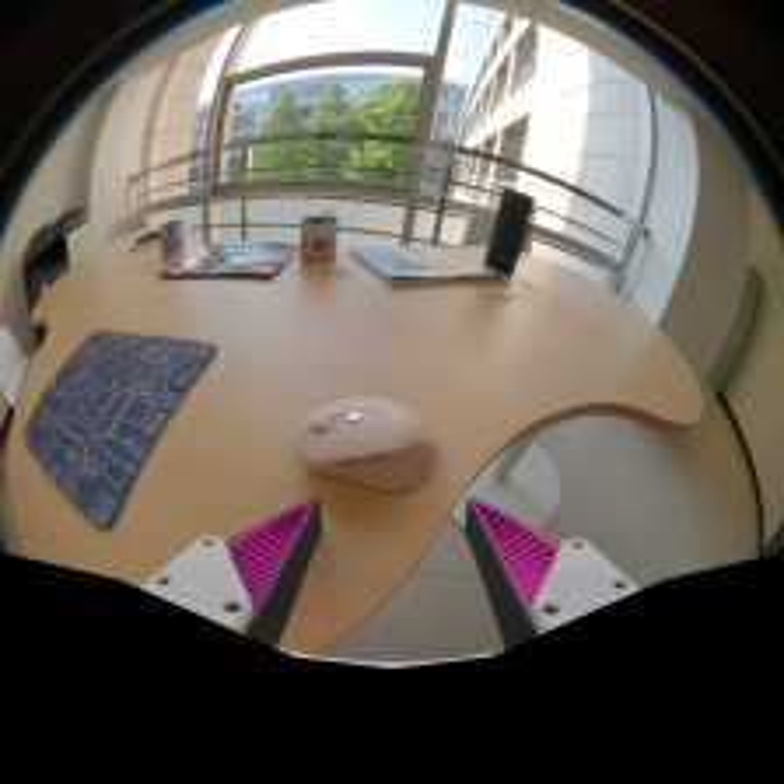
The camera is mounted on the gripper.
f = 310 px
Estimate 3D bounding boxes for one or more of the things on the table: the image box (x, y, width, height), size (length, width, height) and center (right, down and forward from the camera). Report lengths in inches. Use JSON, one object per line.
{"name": "beige computer mouse", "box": [301, 396, 140, 94], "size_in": [4.1, 2.4, 1.5], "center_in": [-0.7, 1.5, 9.1]}

